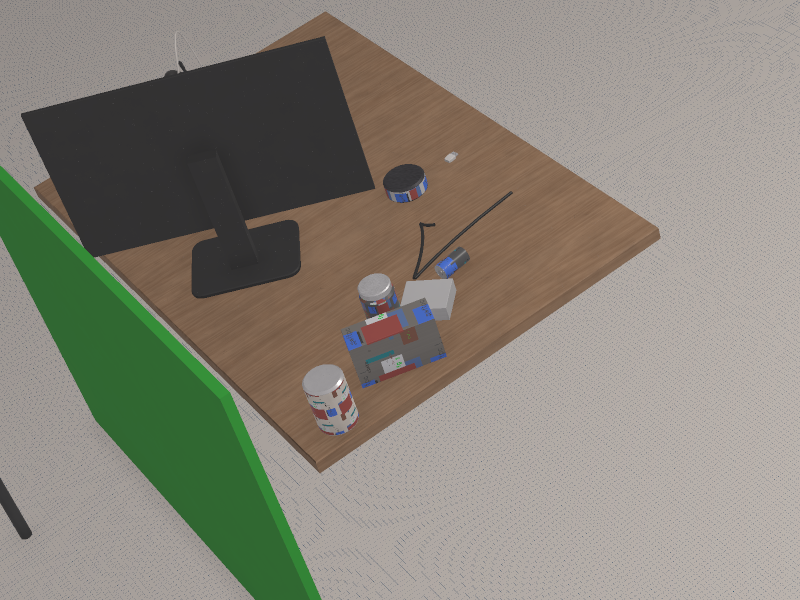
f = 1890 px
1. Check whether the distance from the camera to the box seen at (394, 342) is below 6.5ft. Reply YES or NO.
NO
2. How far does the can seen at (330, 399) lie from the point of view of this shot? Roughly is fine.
It's roughly 11ft from the lens.
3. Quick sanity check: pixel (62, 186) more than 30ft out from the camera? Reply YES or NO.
NO
